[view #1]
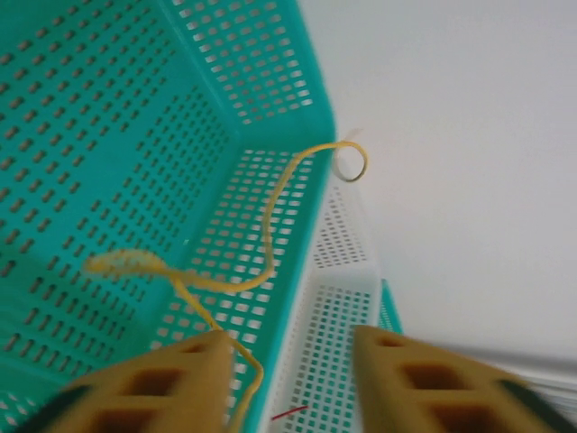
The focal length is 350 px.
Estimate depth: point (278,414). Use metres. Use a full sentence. By my estimate, point (278,414) is 0.446 m from the camera.
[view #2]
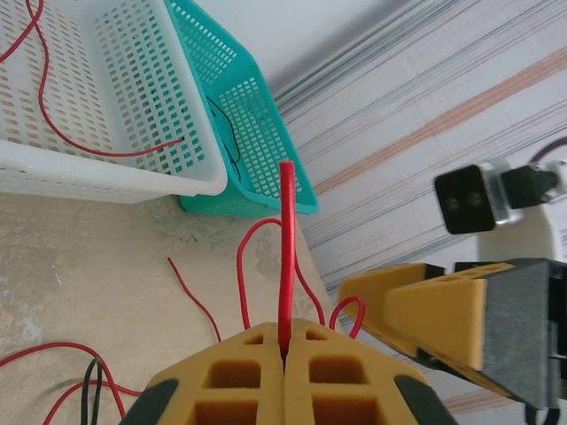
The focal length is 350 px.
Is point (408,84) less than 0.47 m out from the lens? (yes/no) no
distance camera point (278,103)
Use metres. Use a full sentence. Relative to the camera, point (278,103) sits at a depth of 0.895 m.
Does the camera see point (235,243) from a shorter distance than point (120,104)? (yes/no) no
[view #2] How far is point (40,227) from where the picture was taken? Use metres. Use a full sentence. Point (40,227) has a depth from the camera of 0.282 m.
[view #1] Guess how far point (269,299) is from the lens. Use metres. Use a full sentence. The photo places point (269,299) at a depth of 0.267 m.
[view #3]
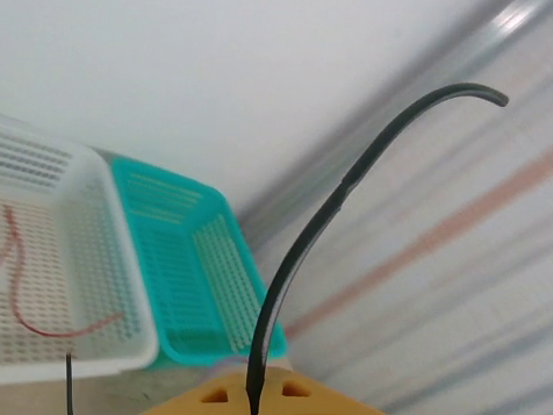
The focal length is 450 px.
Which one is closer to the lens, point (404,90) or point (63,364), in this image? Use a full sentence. Measured from the camera, the closer of point (404,90) and point (63,364) is point (63,364).
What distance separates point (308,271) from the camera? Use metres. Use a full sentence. Point (308,271) appears at a camera distance of 1.001 m.
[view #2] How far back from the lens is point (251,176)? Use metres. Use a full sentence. Relative to the camera, point (251,176) sits at a depth of 0.637 m.
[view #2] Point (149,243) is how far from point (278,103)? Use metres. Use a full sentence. As the crow flies, point (278,103) to point (149,243) is 0.623 m.
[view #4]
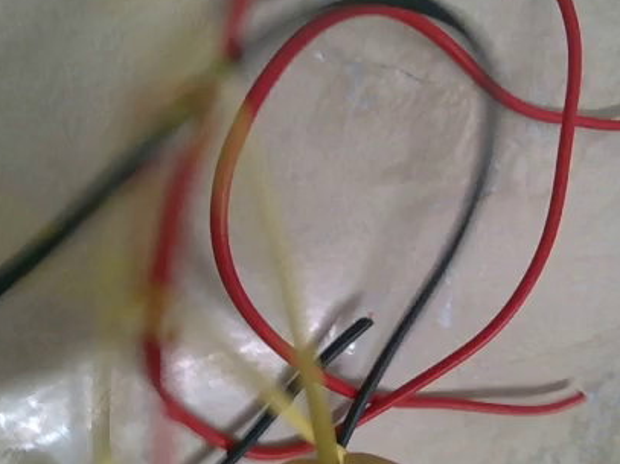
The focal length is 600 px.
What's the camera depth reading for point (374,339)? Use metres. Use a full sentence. Point (374,339) is at a depth of 0.150 m.
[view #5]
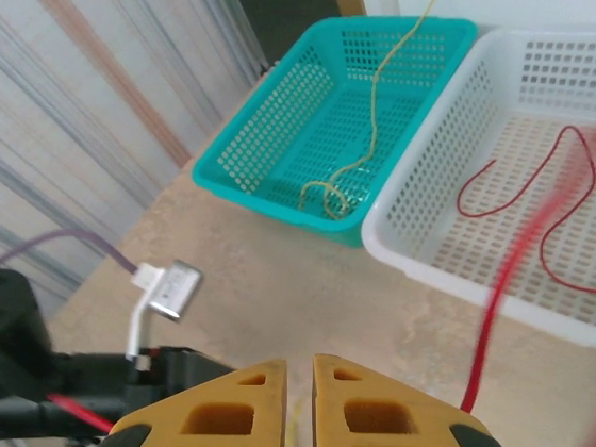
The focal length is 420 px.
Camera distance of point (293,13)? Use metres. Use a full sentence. The estimated depth of point (293,13) from the camera is 2.648 m.
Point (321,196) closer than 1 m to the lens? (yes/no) yes
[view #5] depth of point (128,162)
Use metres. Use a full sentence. The distance from the camera to point (128,162) is 0.741 m.
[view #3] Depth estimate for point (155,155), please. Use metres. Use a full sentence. The photo places point (155,155) at a depth of 0.841 m.
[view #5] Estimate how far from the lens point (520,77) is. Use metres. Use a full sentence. Point (520,77) lies at roughly 0.523 m from the camera.
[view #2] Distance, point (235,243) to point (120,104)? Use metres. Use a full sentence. Taking depth into account, point (235,243) and point (120,104) are 0.242 m apart.
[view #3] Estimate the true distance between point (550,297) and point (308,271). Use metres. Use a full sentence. Measured in 3D, the distance from point (550,297) to point (308,271) is 0.451 m.
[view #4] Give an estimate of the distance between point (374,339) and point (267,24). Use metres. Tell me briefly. Straight-line distance, point (374,339) to point (267,24): 0.079 m.
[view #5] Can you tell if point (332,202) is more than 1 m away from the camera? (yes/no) no
